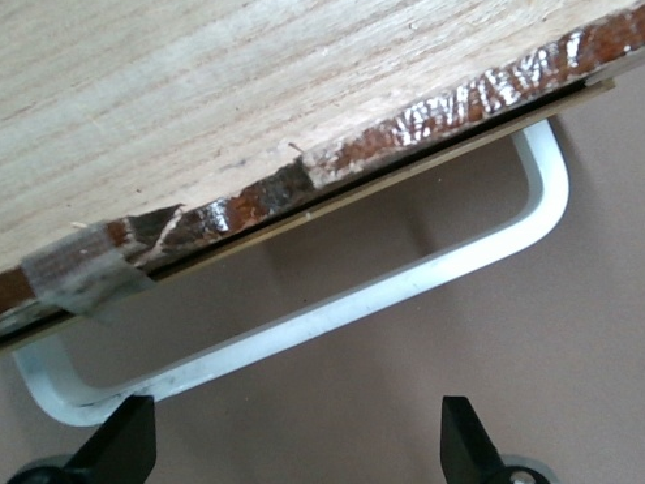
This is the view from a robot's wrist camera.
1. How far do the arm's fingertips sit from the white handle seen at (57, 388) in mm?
about 74 mm
